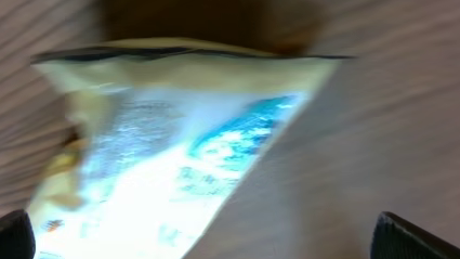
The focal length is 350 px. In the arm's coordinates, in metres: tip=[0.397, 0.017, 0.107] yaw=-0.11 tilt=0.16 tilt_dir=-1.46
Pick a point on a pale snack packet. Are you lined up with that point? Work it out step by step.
Pale snack packet: at (185, 104)
Going straight down, the gripper lands at: (195, 100)
Gap right in the image ≈ -0.005 m
Gap up in the image ≈ -0.002 m
Image right, in the arm's axes = (cos(yaw), sin(yaw)) = (cos(-0.11), sin(-0.11)) = (0.994, -0.110)
Image up, in the arm's axes = (-sin(yaw), cos(yaw)) = (0.110, 0.994)
Move = gap right × image right + gap up × image up = -0.005 × (0.994, -0.110) + (-0.002) × (0.110, 0.994) = (-0.005, -0.001) m
Goal = tip + move = (0.397, 0.017) + (-0.005, -0.001) = (0.392, 0.016) m
Distance to move = √((-0.005)² + (-0.001)²) = 0.005 m
Lined up (within 0.02 m)? 0.005 < 0.02, so yes
